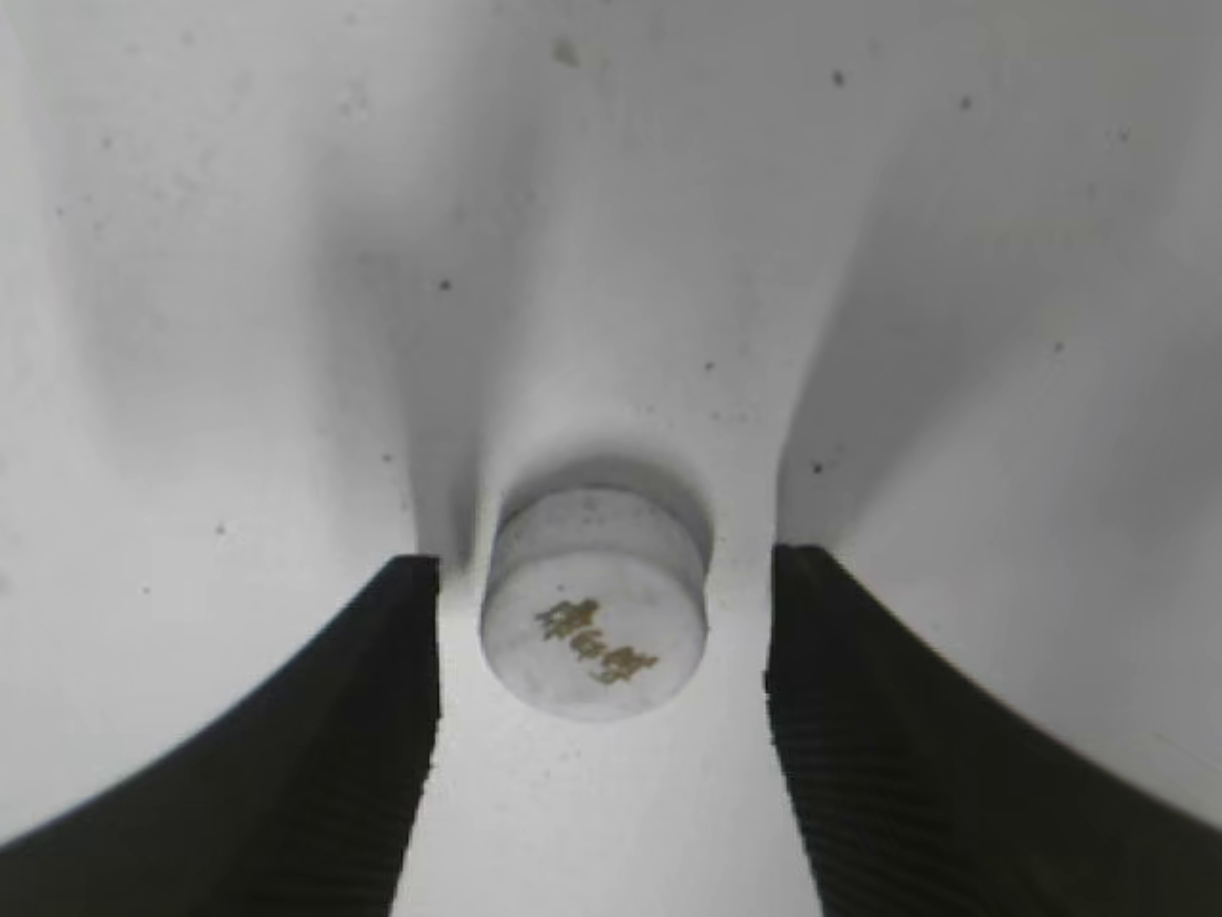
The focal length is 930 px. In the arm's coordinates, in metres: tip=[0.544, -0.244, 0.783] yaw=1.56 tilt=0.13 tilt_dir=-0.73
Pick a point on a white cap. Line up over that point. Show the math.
White cap: pixel (594, 602)
Going straight down, the gripper lands at: (606, 620)
Gap right in the image ≈ -0.001 m
Gap up in the image ≈ 0.005 m
Image right, in the arm's axes = (cos(yaw), sin(yaw)) = (cos(1.56), sin(1.56)) = (0.011, 1.000)
Image up, in the arm's axes = (-sin(yaw), cos(yaw)) = (-1.000, 0.011)
Move = gap right * image right + gap up * image up = -0.001 * (0.011, 1.000) + 0.005 * (-1.000, 0.011) = (-0.005, -0.001) m
Goal = tip + move = (0.544, -0.244) + (-0.005, -0.001) = (0.539, -0.245) m
Length of the move = sqrt((-0.005)^2 + (-0.001)^2) = 0.005 m
Lined up before moving (within 0.02 m)? 0.005 < 0.02, so yes
